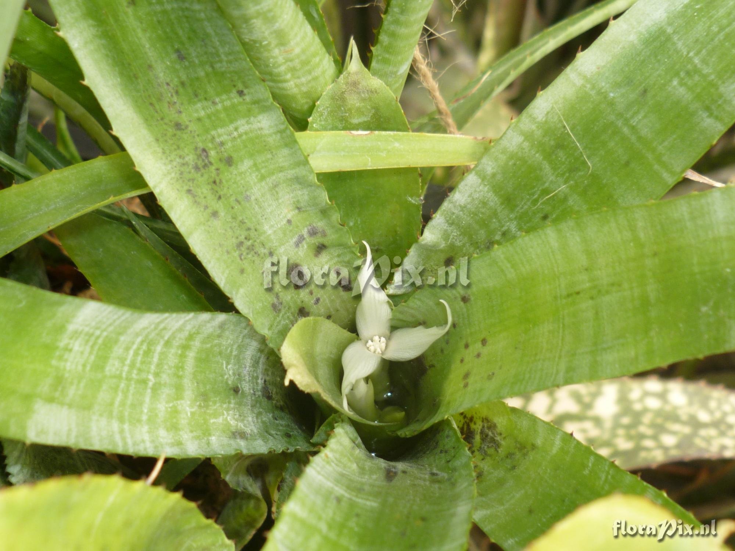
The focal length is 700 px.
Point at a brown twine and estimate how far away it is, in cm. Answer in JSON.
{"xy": [433, 90], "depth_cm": 24.0}
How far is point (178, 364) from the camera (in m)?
0.176
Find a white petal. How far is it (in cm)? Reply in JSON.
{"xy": [372, 304], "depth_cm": 19.0}
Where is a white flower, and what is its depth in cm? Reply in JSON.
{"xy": [378, 342], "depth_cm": 19.2}
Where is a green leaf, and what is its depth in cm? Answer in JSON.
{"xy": [125, 174], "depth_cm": 20.2}
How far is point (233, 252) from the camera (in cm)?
18.5
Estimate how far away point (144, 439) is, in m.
0.167
